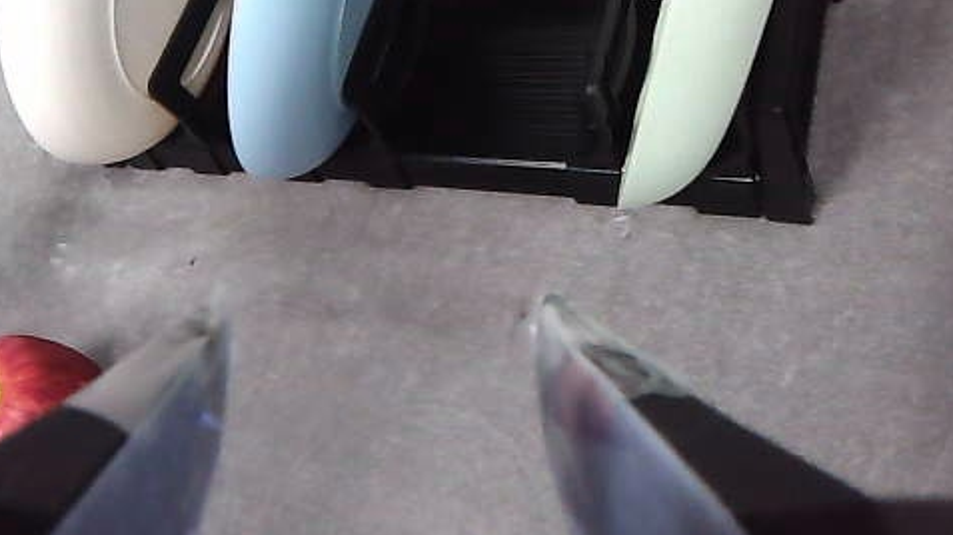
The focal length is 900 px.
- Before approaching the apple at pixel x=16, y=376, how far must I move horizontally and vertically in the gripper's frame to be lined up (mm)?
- Left by 166mm, down by 172mm
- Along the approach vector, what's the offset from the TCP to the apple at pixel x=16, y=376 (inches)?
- 9.1in
